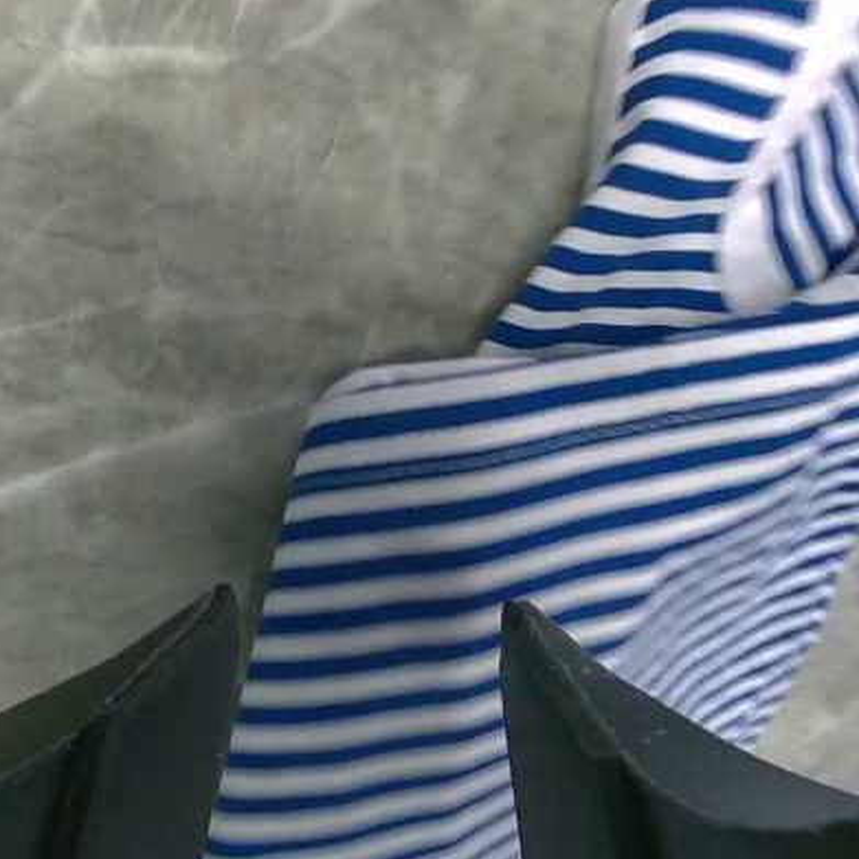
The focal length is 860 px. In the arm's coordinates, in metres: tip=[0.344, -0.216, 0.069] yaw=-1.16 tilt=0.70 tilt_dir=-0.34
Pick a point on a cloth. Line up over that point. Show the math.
Cloth: at (660, 458)
Where the gripper would land: (285, 539)
Error right in the image ≈ 0.083 m
Error up in the image ≈ 0.011 m
Image right, in the arm's axes = (cos(yaw), sin(yaw)) = (cos(-1.16), sin(-1.16)) = (0.399, -0.917)
Image up, in the arm's axes = (-sin(yaw), cos(yaw)) = (0.917, 0.399)
Move = error right × image right + error up × image up = 0.083 × (0.399, -0.917) + 0.011 × (0.917, 0.399) = (0.043, -0.072) m
Target = tip + move = (0.344, -0.216) + (0.043, -0.072) = (0.387, -0.288) m
Distance to move = √(0.043² + (-0.072)²) = 0.084 m
Lined up before the move (within 0.02 m)? 0.084 ≥ 0.02, so no
